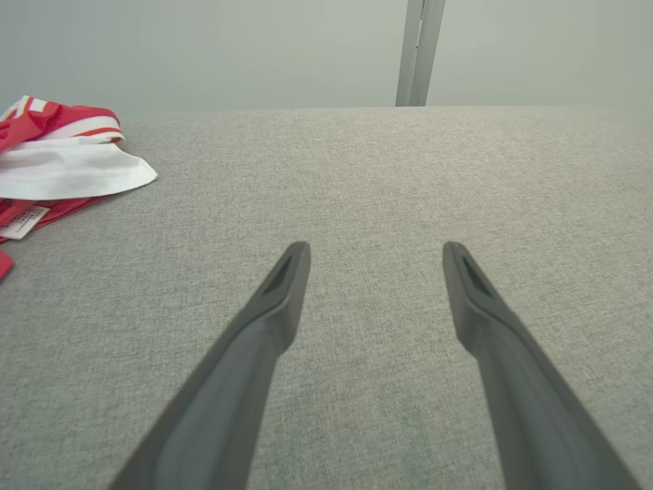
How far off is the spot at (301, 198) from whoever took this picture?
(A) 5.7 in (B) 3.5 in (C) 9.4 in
(C)
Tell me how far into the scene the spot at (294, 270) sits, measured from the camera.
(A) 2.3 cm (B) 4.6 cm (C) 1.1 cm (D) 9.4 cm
(D)
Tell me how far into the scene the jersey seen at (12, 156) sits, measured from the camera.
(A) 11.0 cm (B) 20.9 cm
(B)
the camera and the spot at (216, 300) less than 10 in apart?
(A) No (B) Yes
(B)
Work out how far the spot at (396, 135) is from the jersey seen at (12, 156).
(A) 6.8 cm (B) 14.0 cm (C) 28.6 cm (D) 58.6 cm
(C)
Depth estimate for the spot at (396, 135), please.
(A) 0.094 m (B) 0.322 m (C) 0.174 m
(B)
